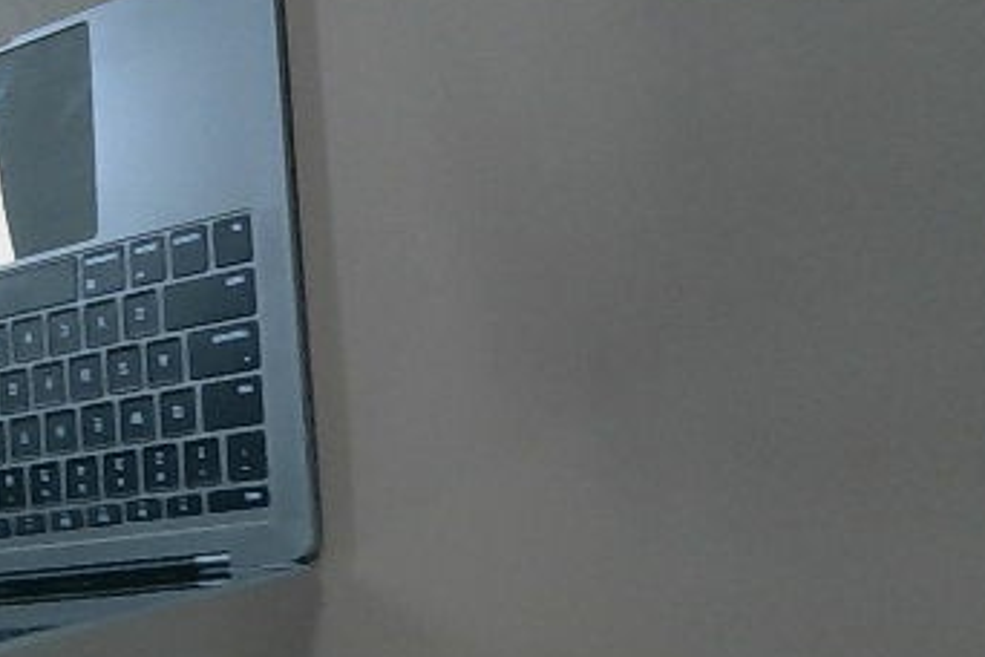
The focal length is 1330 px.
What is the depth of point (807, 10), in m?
0.363
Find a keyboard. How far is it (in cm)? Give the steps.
Location: (73, 393)
Endpoints: (0, 275), (32, 538)
Apparent span = sqrt((32 - 0)^2 + (538 - 275)^2) = 265 px
Actual span: about 10.3 cm
Depth = focal length * actual span / apparent span = 1330 * 10.3 / 265 = 51.7 cm
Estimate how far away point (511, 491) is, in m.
0.402
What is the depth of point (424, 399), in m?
0.420
